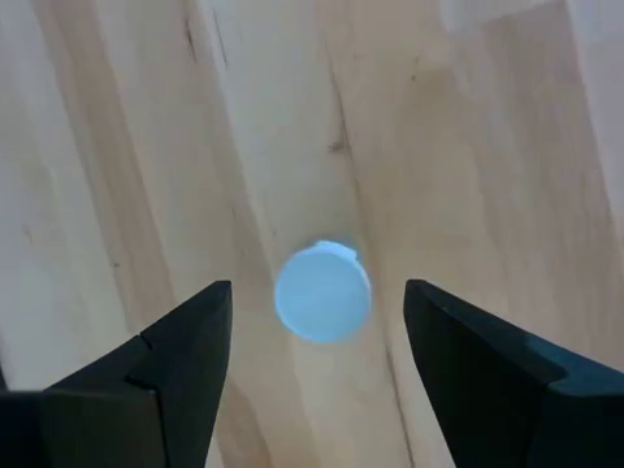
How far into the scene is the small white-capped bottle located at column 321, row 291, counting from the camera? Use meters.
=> ~0.117 meters
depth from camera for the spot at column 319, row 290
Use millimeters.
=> ~117 millimeters
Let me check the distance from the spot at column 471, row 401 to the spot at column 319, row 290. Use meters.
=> ~0.051 meters
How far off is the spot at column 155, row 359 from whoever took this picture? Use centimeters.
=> ~6.4 centimeters
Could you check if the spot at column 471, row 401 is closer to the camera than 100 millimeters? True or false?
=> true
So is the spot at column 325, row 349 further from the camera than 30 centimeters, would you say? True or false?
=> false
